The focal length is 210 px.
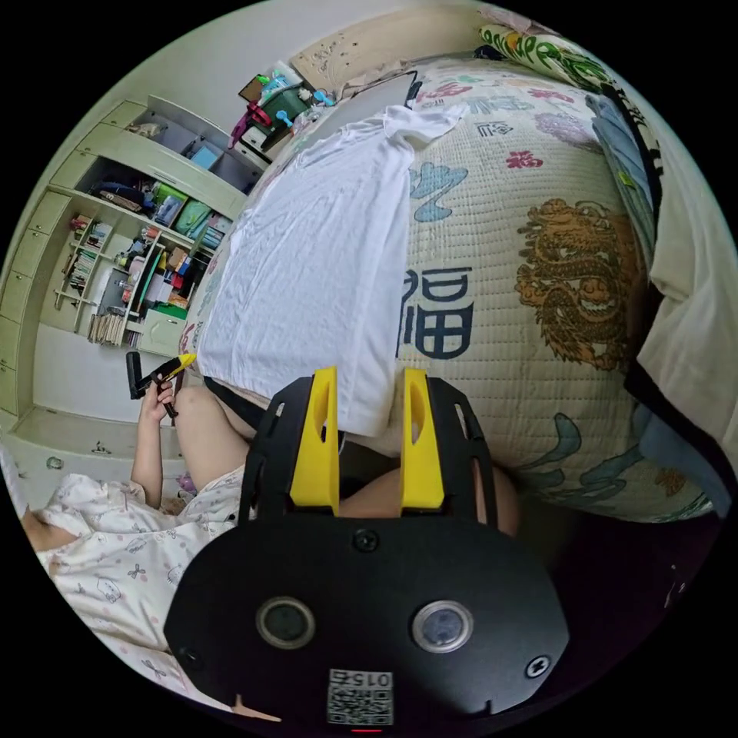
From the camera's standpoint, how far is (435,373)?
248 mm

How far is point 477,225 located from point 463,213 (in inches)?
1.34

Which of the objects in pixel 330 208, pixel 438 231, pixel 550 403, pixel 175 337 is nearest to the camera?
pixel 550 403

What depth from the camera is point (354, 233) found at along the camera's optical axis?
324 mm

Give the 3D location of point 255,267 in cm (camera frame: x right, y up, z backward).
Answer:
(-29.6, 29.8, -50.5)

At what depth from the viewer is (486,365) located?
0.715 ft

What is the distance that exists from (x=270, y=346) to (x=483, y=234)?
0.405 metres

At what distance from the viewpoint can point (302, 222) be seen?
16.58 inches

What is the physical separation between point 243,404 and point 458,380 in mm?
509

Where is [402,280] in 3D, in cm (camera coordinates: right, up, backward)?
(5.5, 13.4, -28.4)

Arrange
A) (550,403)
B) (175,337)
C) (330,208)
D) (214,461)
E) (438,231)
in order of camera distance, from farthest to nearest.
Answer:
(175,337) > (214,461) > (330,208) > (438,231) > (550,403)

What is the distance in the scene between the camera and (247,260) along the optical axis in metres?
0.553

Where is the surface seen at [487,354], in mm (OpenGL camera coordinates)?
(139, 24, -218)

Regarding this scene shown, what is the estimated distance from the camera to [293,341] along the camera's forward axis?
363 mm

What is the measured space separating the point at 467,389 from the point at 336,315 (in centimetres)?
21.2

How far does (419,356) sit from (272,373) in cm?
27.7

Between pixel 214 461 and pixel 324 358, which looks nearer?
pixel 324 358

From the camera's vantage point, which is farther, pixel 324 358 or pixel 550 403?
pixel 324 358

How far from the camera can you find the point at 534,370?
187 millimetres

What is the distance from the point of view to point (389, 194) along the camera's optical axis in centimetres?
30.9

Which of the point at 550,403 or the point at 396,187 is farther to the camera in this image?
the point at 396,187

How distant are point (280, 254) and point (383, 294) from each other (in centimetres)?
32.3

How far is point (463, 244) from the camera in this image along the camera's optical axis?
24.4cm
